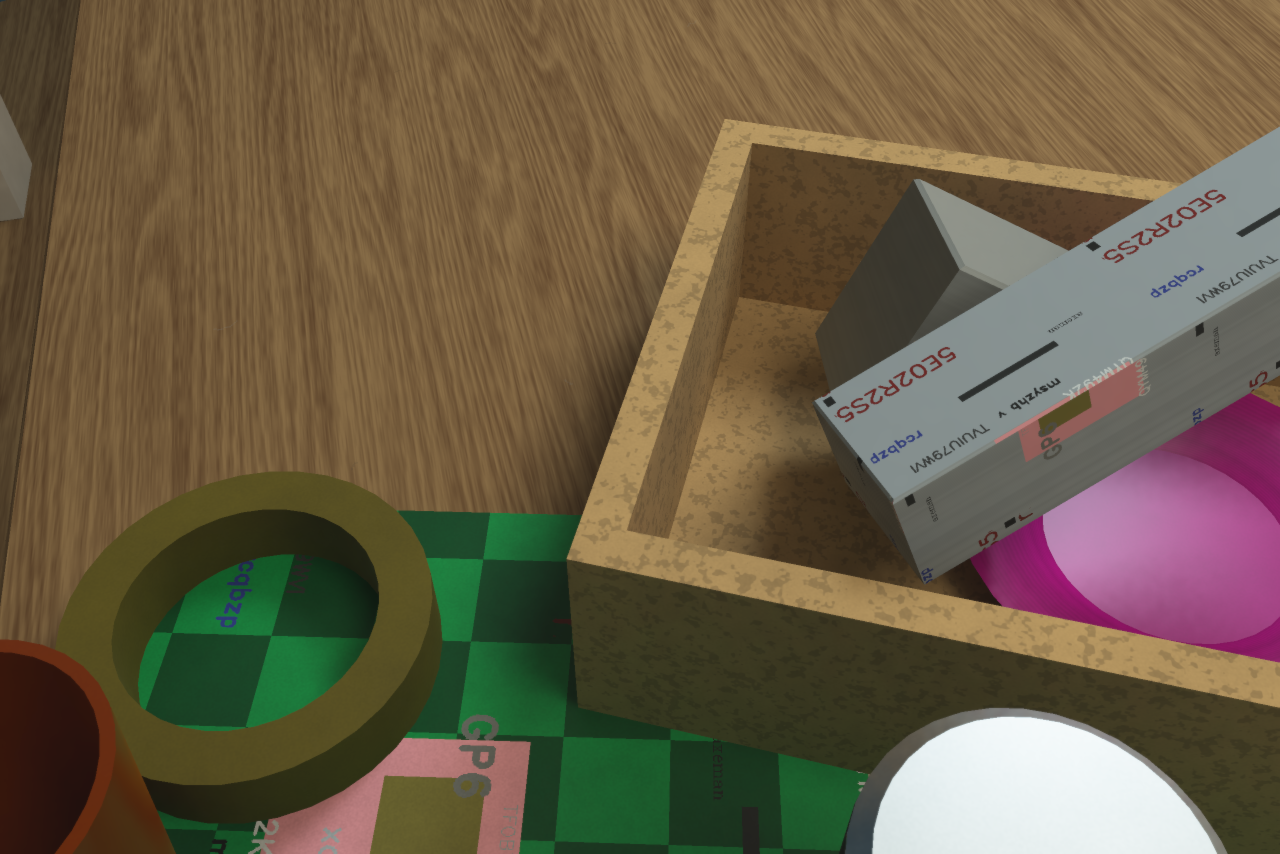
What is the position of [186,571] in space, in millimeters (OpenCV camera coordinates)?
(-143, 46, 370)

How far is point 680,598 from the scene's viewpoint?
0.29m

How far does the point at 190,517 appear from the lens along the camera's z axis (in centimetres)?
36.6

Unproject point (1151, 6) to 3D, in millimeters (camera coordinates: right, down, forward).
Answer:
(275, -226, 632)

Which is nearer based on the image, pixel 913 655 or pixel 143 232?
pixel 913 655

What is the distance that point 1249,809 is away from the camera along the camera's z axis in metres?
0.30

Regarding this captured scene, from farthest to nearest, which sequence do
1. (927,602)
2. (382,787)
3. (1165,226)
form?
1. (382,787)
2. (1165,226)
3. (927,602)

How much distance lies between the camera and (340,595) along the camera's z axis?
37.5cm

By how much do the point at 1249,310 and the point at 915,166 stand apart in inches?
5.60

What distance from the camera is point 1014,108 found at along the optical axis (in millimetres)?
566

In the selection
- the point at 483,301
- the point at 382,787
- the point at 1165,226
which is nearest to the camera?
the point at 1165,226

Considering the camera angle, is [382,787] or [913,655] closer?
[913,655]

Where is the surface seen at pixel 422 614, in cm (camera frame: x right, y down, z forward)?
(-6.3, 5.5, 34.2)

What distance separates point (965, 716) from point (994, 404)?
0.328 ft

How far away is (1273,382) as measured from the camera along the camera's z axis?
43.2cm

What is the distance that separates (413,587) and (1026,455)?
17.7 cm

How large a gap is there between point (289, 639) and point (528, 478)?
0.10m

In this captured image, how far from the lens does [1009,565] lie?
14.35 inches

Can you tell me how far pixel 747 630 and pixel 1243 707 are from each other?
11.5 cm

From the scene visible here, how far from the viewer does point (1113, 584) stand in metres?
0.37

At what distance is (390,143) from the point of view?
54.6 cm

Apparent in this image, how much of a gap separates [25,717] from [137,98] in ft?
1.31

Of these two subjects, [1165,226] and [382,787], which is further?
[382,787]
